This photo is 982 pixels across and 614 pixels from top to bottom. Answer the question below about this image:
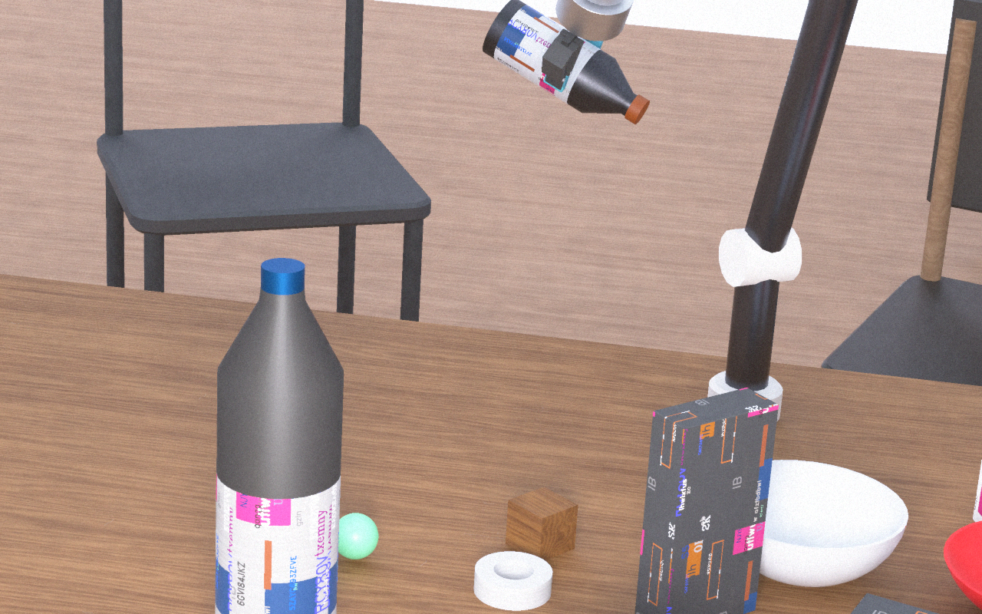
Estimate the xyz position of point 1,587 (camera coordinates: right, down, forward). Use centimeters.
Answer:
(-37.9, 21.7, 164.3)

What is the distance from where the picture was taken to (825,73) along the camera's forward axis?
71.99 inches

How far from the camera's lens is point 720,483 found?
1600 millimetres

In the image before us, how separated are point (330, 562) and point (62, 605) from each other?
244 mm

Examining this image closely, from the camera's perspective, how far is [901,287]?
9.382 feet

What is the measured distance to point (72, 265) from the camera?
405.2 cm

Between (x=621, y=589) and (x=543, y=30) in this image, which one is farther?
(x=543, y=30)

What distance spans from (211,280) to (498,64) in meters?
1.780

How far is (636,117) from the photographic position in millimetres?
2269

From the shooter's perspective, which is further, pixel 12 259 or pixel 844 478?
pixel 12 259

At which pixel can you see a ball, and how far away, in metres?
(357, 536), 1.696 metres

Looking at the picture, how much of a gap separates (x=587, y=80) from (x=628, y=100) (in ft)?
0.166

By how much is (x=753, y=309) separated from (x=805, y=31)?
11.05 inches

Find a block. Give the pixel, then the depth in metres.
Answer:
(542, 523), 1.715 metres

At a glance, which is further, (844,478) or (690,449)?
(844,478)

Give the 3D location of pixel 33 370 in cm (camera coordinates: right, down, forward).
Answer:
(-43.8, 6.1, 203.2)

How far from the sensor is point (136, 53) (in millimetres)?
5504

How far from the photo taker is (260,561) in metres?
1.486

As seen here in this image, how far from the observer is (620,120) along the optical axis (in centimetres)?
517.0
